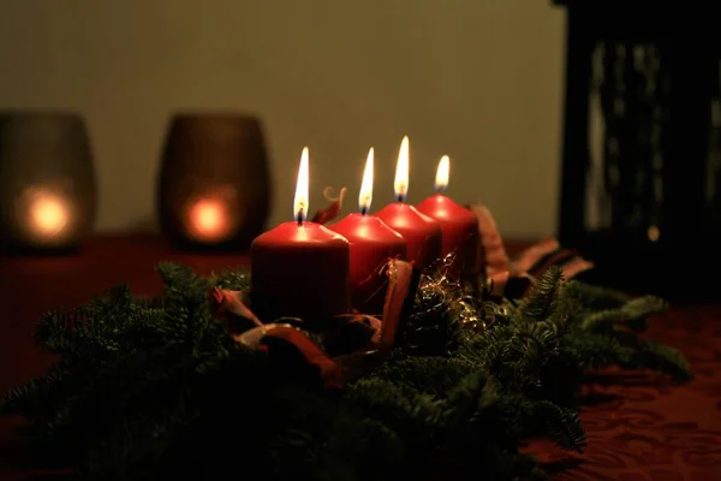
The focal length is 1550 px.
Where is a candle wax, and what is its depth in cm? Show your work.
Location: (369, 257)
Edges: (368, 215), (371, 313)
Size in the image = sqrt((371 - 368)**2 + (313 - 215)**2) = 98 px
True size ~ 5.6 cm
Distance from the camera = focal length * true size / size in the image = 1550 * 5.6 / 98 = 88.6 cm
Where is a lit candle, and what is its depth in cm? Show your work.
Location: (299, 265)
Edges: (298, 316), (304, 148)
Size in the image = sqrt((304 - 298)**2 + (316 - 148)**2) = 168 px
True size ~ 9.1 cm
Distance from the camera = focal length * true size / size in the image = 1550 * 9.1 / 168 = 84.0 cm
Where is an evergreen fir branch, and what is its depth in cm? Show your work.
Location: (625, 314)
Edges: (581, 325), (666, 304)
Size in the image = sqrt((666 - 581)**2 + (325 - 304)**2) = 88 px
True size ~ 6.2 cm
Distance from the camera = focal length * true size / size in the image = 1550 * 6.2 / 88 = 109.2 cm
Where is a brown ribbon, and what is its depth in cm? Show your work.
Location: (310, 349)
Edges: (231, 334), (399, 322)
Size in the image = sqrt((399 - 231)**2 + (334 - 322)**2) = 168 px
True size ~ 9.0 cm
Distance from the camera = focal length * true size / size in the image = 1550 * 9.0 / 168 = 83.0 cm
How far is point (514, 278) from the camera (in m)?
1.021
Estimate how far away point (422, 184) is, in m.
2.045
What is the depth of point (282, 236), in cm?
84.2
